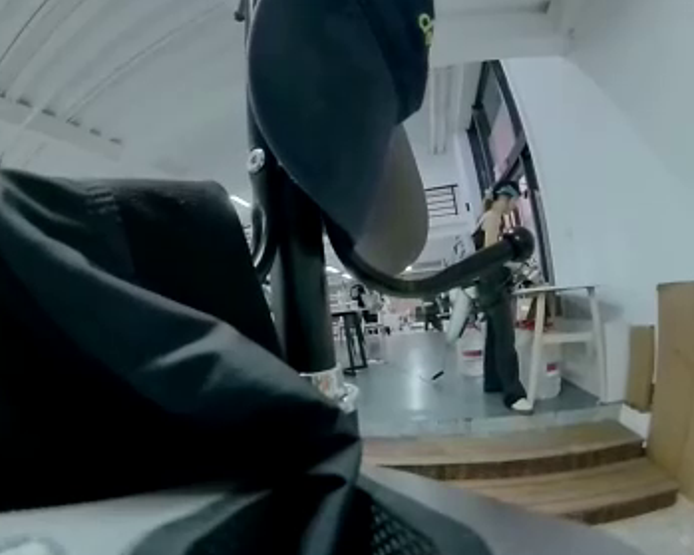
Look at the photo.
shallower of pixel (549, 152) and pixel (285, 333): pixel (285, 333)
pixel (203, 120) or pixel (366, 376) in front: pixel (203, 120)
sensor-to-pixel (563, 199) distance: 2.2 m
